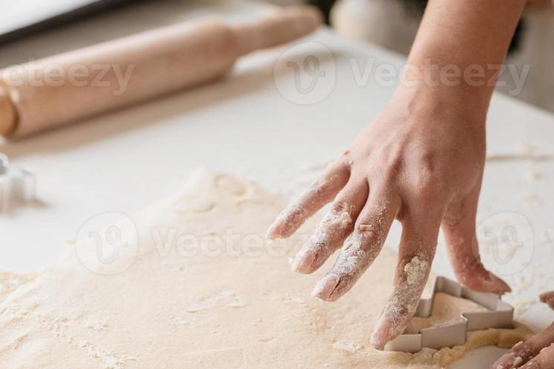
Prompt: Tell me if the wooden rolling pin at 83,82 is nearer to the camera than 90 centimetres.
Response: no

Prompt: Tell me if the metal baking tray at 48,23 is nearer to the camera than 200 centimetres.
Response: yes

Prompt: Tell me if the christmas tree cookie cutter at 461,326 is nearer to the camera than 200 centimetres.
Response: yes

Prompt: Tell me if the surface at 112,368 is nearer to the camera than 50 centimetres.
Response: no

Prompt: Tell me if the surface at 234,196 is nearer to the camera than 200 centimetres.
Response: yes

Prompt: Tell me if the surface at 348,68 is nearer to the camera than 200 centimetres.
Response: yes

